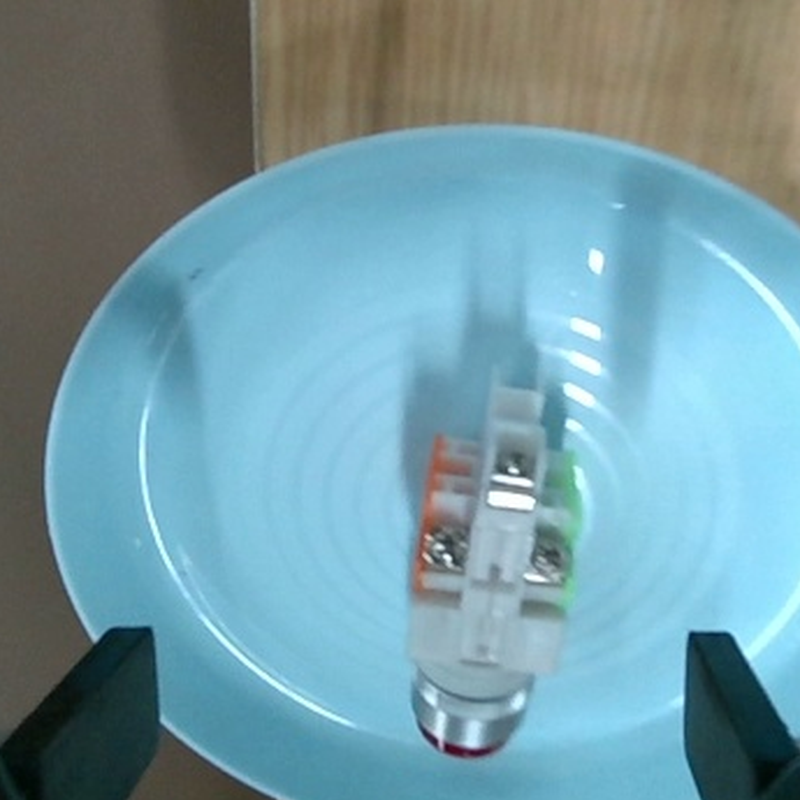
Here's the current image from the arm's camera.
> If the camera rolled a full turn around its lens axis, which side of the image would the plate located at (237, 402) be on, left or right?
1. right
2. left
2
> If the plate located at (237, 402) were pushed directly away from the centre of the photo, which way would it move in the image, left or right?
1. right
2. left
2
